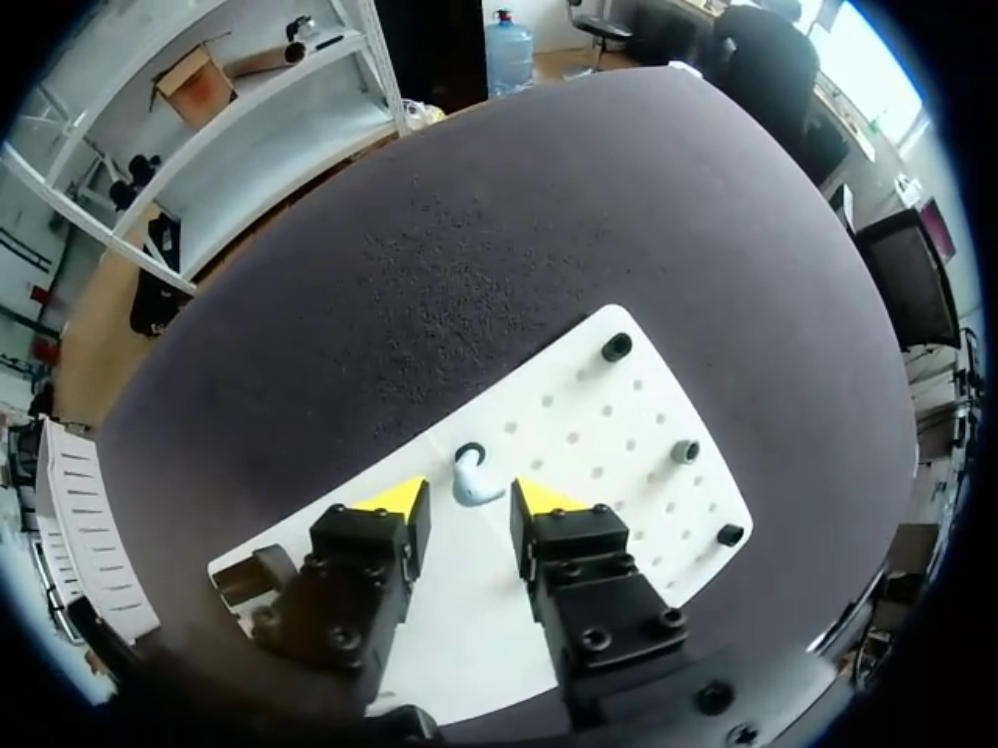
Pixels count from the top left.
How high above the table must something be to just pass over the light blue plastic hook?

4.2cm

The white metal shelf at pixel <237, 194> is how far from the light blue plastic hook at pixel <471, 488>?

155.4cm

